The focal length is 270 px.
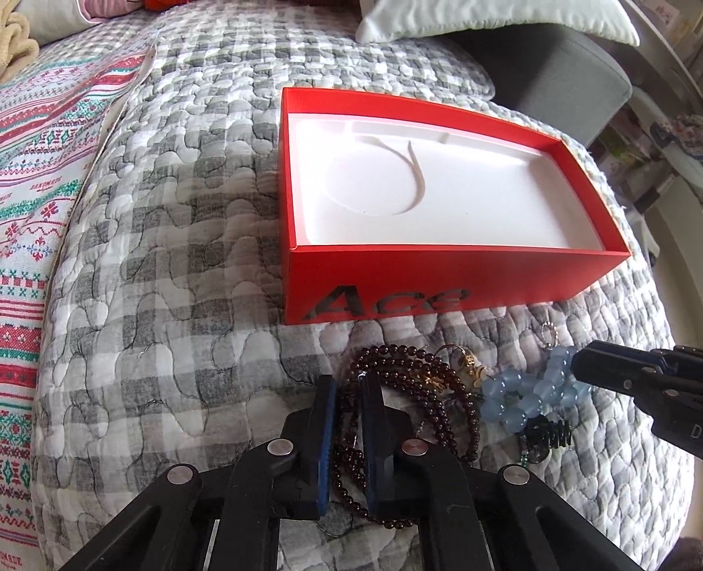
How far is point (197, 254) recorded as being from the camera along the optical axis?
14.1 centimetres

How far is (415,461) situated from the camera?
0.231 ft

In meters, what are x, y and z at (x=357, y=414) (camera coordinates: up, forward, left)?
(-0.046, 0.119, -0.002)

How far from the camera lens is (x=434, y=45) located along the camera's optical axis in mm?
358

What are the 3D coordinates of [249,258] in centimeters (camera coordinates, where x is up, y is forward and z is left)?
(1.7, 14.6, 4.8)

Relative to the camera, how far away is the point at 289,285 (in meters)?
0.104

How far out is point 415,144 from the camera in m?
0.152

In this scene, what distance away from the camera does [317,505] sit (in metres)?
0.063

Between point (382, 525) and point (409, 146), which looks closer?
point (382, 525)

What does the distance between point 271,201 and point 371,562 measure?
178 mm

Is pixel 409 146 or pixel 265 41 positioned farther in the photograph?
pixel 265 41

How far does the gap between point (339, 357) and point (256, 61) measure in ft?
1.013

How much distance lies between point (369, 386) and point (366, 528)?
6.1 centimetres

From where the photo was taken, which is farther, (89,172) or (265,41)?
(265,41)

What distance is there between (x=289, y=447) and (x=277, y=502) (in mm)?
16

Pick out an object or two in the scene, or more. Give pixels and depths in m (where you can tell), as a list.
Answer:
- striped blanket [39, 185]
- dark red bead necklace [418, 377]
- pale blue bead bracelet [527, 390]
- red box [439, 281]: 0.119 m

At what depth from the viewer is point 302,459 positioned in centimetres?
7.4

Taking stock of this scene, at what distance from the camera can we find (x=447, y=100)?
0.261 meters
